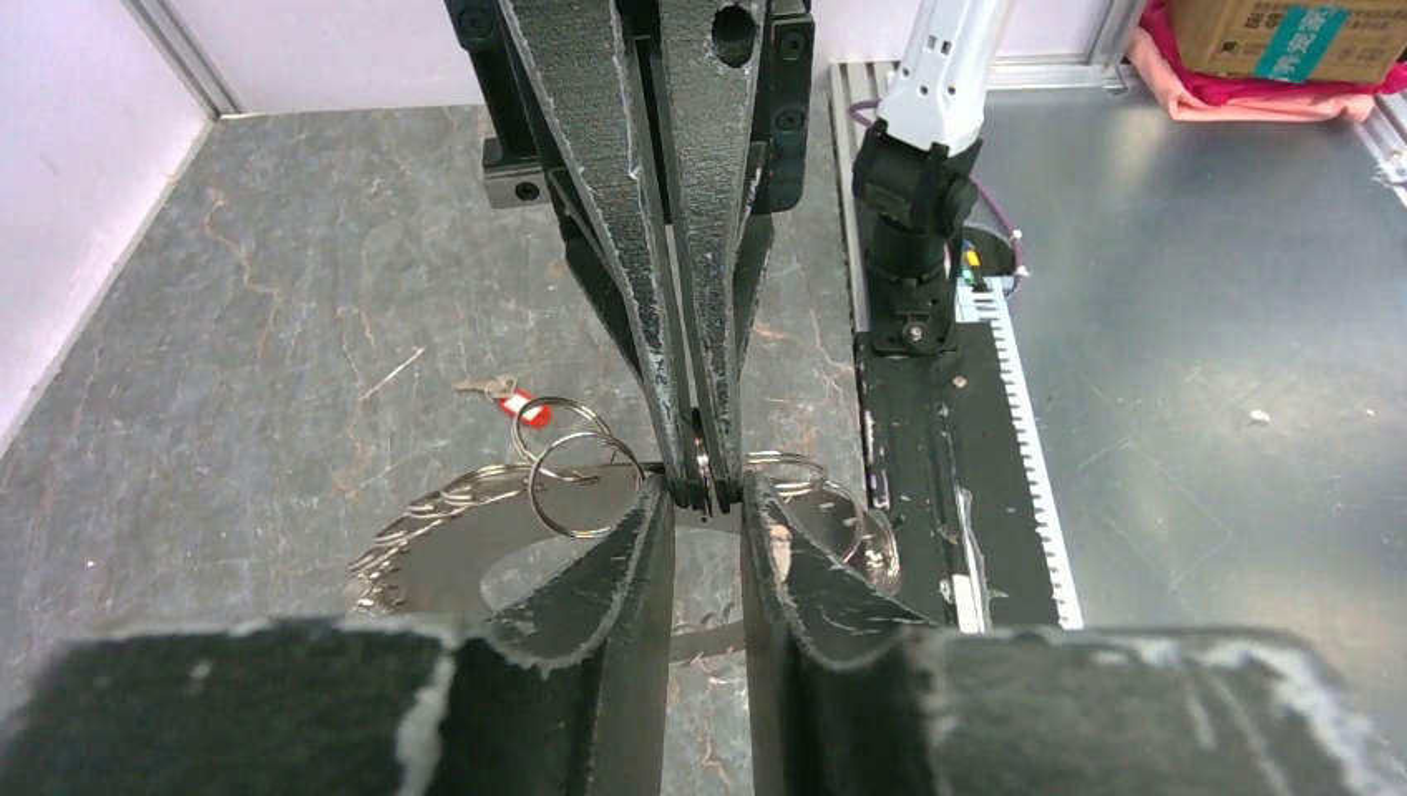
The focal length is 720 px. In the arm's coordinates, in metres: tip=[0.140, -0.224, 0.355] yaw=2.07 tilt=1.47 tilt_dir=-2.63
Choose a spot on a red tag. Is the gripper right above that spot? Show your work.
Red tag: pixel (540, 415)
Going straight down, the gripper lands at: (705, 489)
Gap right in the image ~ -0.172 m
Gap up in the image ~ 0.241 m
Image right, in the arm's axes = (cos(yaw), sin(yaw)) = (cos(2.07), sin(2.07)) = (-0.479, 0.878)
Image up, in the arm's axes = (-sin(yaw), cos(yaw)) = (-0.878, -0.479)
Move = gap right * image right + gap up * image up = -0.172 * (-0.479, 0.878) + 0.241 * (-0.878, -0.479) = (-0.129, -0.266) m
Goal = tip + move = (0.140, -0.224) + (-0.129, -0.266) = (0.011, -0.490) m
Length of the move = sqrt((-0.129)**2 + (-0.266)**2) = 0.296 m
Lined up (within 0.02 m)? 0.296 >= 0.02, so no
